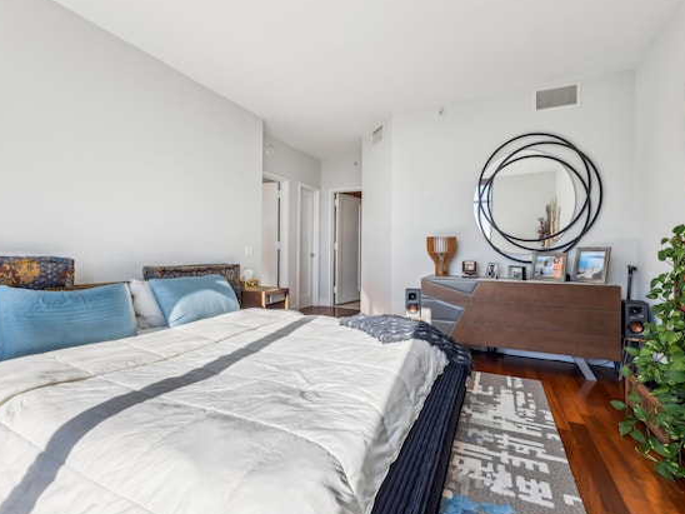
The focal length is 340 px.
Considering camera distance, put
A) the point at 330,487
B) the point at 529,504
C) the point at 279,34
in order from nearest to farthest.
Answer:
the point at 330,487, the point at 529,504, the point at 279,34

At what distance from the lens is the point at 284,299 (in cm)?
357

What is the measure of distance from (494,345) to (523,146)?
1.99 metres

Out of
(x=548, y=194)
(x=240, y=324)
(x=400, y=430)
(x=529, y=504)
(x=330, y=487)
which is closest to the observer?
(x=330, y=487)

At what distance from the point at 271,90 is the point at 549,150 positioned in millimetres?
2820

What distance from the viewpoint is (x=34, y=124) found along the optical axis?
2.17 metres

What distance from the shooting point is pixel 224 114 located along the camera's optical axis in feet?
11.9

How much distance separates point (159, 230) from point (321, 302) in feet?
11.2

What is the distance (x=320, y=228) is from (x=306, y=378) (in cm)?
474

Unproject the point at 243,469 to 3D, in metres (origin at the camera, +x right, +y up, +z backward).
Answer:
(-0.21, -0.45, -0.72)

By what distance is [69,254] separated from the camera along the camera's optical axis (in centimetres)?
238

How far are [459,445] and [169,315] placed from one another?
6.32ft

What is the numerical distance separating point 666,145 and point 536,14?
133 centimetres

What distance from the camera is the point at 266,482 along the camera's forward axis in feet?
2.25

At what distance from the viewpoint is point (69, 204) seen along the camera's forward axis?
7.76ft

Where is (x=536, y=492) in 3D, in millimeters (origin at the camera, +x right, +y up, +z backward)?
(836, -1011, -1463)

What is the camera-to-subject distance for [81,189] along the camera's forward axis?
2.43 metres

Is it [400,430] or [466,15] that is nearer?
[400,430]

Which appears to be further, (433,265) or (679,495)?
(433,265)

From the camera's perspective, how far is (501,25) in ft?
8.09

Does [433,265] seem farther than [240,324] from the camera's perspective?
Yes

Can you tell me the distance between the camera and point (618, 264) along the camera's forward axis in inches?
122

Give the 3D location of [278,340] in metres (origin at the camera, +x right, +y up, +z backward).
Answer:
(-0.33, -0.43, -1.75)
